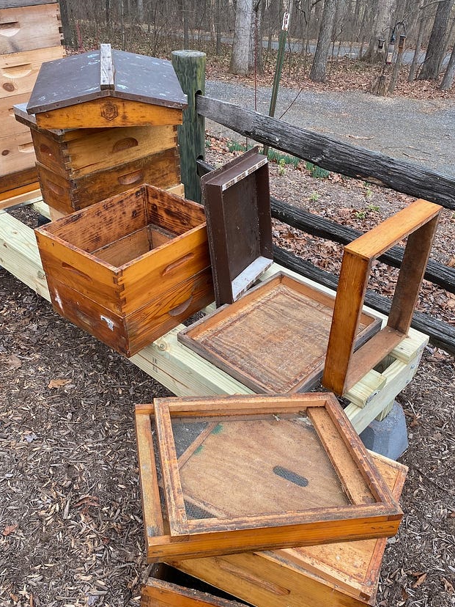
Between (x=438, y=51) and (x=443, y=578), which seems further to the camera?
(x=438, y=51)

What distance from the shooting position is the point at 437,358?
3713mm

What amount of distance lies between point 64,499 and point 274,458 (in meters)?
1.28

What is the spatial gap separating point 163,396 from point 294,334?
1032mm

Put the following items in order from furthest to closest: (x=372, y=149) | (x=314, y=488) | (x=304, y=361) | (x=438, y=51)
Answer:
(x=438, y=51)
(x=372, y=149)
(x=304, y=361)
(x=314, y=488)

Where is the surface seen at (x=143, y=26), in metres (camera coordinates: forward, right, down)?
(17.14, -2.83, -9.31)

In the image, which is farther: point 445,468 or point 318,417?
point 445,468

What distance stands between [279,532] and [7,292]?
309 centimetres

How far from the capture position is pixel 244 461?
69.3 inches

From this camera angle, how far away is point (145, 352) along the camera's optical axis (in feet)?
8.39

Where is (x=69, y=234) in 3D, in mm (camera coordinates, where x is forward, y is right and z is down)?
(2588, -805, -348)

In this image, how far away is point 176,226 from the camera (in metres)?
2.90

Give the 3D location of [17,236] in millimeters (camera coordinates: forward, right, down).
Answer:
(3229, -1333, -425)

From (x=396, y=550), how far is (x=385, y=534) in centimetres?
105

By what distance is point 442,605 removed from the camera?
2220 mm

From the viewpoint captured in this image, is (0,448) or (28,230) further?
(28,230)

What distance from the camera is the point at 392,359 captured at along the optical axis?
97.5 inches

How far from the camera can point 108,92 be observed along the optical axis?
7.58ft

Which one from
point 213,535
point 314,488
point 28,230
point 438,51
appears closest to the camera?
point 213,535

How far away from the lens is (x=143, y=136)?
9.47 ft

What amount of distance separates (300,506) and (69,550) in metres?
1.28

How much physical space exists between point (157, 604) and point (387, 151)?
8859 millimetres

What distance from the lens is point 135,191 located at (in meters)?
2.86
